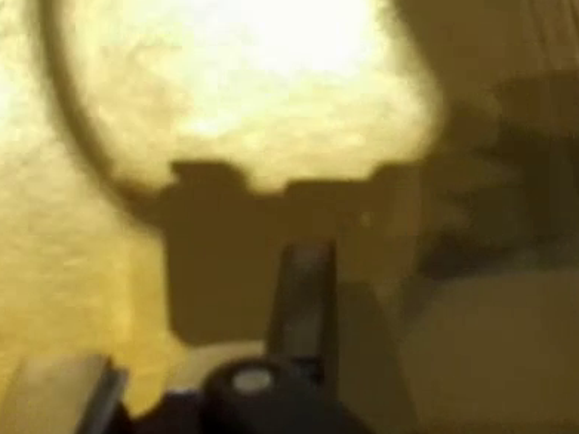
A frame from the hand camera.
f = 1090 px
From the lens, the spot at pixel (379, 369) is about 7.2 inches away.
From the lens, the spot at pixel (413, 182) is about 6.8 inches away.
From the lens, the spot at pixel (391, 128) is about 6.7 inches away.
